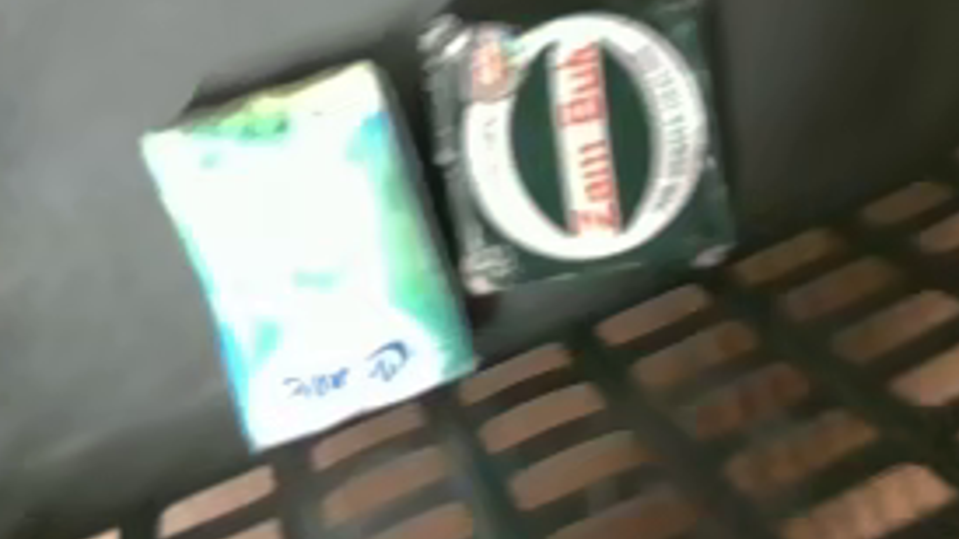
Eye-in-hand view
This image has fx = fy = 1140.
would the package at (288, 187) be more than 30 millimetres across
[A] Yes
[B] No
A
